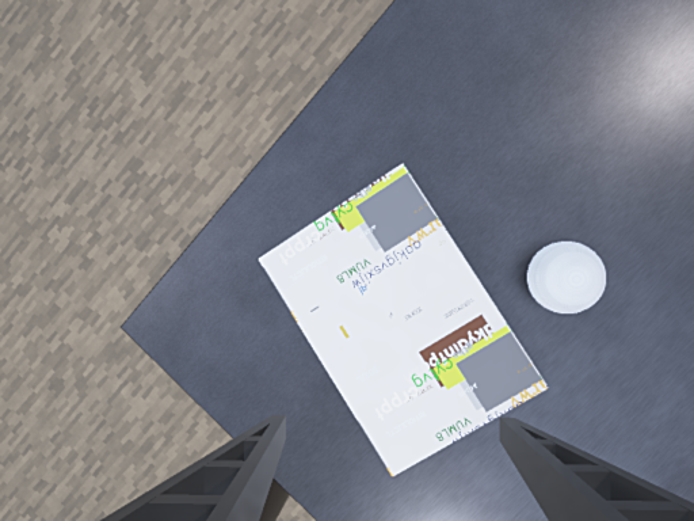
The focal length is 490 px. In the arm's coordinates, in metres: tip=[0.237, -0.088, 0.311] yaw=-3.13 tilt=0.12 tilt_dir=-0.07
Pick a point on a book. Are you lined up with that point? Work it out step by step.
Book: pixel (401, 322)
Spot straight below the gripper: (409, 318)
Error right in the picture ≈ -0.006 m
Error up in the picture ≈ -0.003 m
Picture right, in the arm's axes = (cos(yaw), sin(yaw)) = (cos(-3.13), sin(-3.13)) = (-1.000, -0.012)
Picture up, in the arm's axes = (-sin(yaw), cos(yaw)) = (0.012, -1.000)
Move = error right · picture right + error up · picture up = -0.006 · (-1.000, -0.012) + (-0.003) · (0.012, -1.000) = (0.006, 0.003) m
Target = tip + move = (0.237, -0.088) + (0.006, 0.003) = (0.243, -0.085) m
Length of the move = √(0.006² + 0.003²) = 0.007 m
Lined up (within 0.02 m)? 0.007 < 0.02, so yes
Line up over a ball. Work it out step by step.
Ball: pixel (567, 277)
Spot straight below the gripper: (409, 318)
Error right in the picture ≈ 0.116 m
Error up in the picture ≈ 0.037 m
Picture right, in the arm's axes = (cos(yaw), sin(yaw)) = (cos(-3.13), sin(-3.13)) = (-1.000, -0.012)
Picture up, in the arm's axes = (-sin(yaw), cos(yaw)) = (0.012, -1.000)
Move = error right · picture right + error up · picture up = 0.116 · (-1.000, -0.012) + 0.037 · (0.012, -1.000) = (-0.116, -0.038) m
Target = tip + move = (0.237, -0.088) + (-0.116, -0.038) = (0.121, -0.126) m
Length of the move = √((-0.116)² + (-0.038)²) = 0.122 m
Lined up to begin with (within 0.02 m)? 0.122 ≥ 0.02, so no
